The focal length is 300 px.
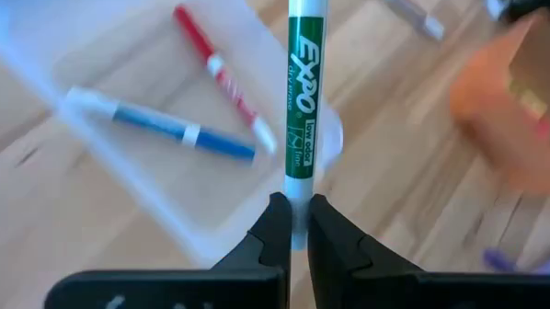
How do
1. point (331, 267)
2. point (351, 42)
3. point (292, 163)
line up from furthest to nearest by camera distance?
1. point (351, 42)
2. point (292, 163)
3. point (331, 267)

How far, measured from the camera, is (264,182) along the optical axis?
24.6 centimetres

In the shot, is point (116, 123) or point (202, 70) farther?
point (202, 70)

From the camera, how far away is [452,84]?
1.109 ft

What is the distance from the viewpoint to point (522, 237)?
1.162 feet

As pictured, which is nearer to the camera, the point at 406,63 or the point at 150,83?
the point at 150,83

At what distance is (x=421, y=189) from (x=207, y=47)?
24.8cm

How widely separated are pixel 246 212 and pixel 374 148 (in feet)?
0.462

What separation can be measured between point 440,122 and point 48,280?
0.373 meters

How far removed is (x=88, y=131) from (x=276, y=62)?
15.6 centimetres

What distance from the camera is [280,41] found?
10.45 inches

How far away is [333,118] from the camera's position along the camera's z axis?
0.277m

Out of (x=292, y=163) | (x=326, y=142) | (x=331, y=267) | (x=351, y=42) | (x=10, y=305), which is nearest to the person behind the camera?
(x=331, y=267)

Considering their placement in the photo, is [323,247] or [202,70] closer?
[323,247]

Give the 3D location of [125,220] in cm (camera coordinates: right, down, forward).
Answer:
(-10.5, 4.6, 20.8)

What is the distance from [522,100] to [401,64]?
0.409 feet

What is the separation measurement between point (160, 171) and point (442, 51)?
12.86 inches

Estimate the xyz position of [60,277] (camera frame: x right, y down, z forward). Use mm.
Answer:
(-140, 80, 191)

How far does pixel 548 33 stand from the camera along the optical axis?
32.4 centimetres

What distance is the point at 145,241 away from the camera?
0.211 m

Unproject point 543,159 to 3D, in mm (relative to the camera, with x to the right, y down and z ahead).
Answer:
(299, 6, 328)

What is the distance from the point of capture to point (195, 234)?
22.3 cm

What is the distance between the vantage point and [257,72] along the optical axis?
0.833 feet
